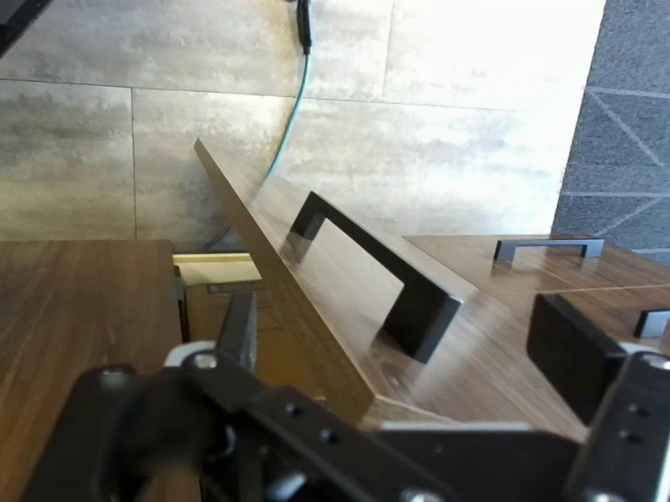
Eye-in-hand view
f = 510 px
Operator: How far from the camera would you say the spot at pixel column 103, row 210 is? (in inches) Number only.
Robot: 35.1
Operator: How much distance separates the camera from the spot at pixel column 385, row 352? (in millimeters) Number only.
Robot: 228
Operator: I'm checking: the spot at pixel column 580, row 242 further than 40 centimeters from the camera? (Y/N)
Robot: Y
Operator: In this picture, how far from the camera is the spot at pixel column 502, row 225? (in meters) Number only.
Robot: 1.193
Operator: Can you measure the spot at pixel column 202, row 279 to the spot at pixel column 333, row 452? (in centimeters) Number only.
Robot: 79.5
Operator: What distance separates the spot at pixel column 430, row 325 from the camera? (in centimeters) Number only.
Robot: 23.6
